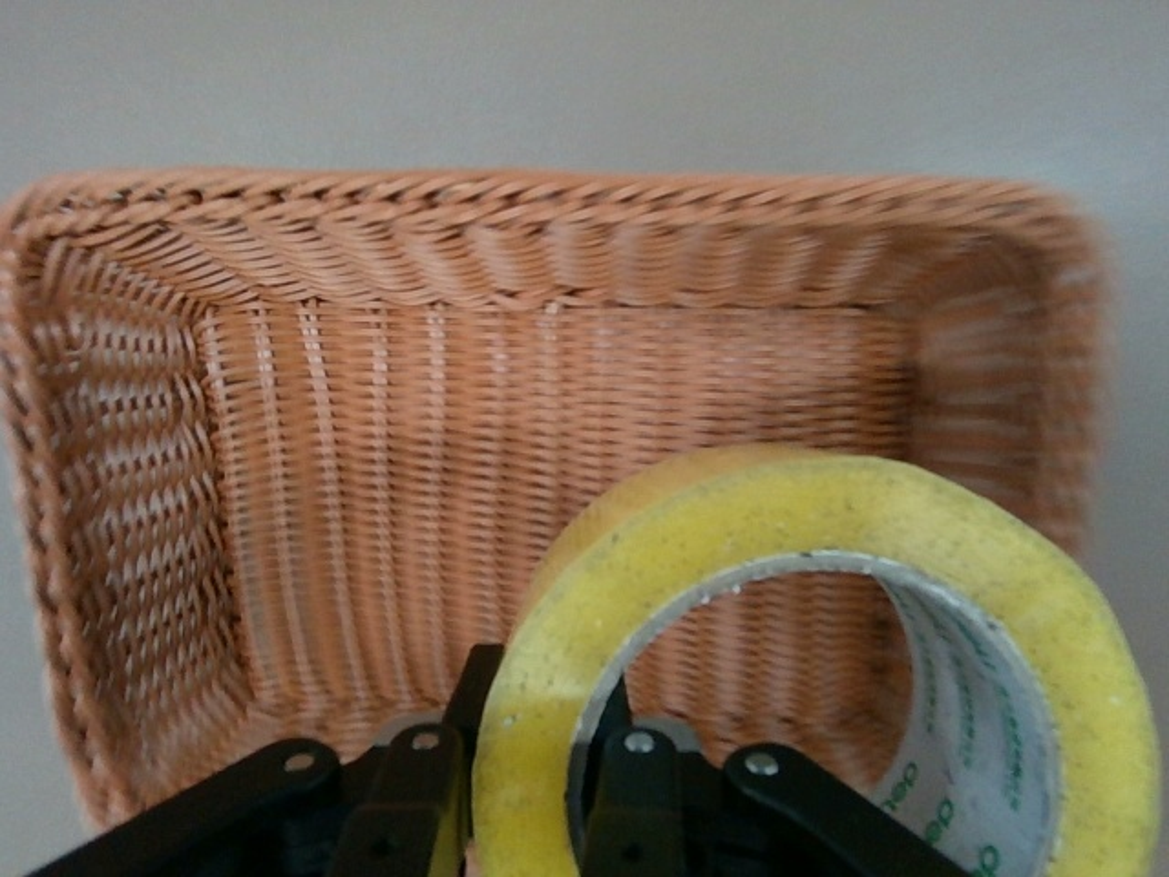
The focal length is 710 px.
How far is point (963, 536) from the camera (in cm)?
10.7
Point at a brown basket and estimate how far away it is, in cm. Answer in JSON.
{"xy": [315, 406], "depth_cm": 28.1}
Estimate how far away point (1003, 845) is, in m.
0.119
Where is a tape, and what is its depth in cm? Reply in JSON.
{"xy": [1025, 766], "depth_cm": 11.5}
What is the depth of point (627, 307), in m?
0.271
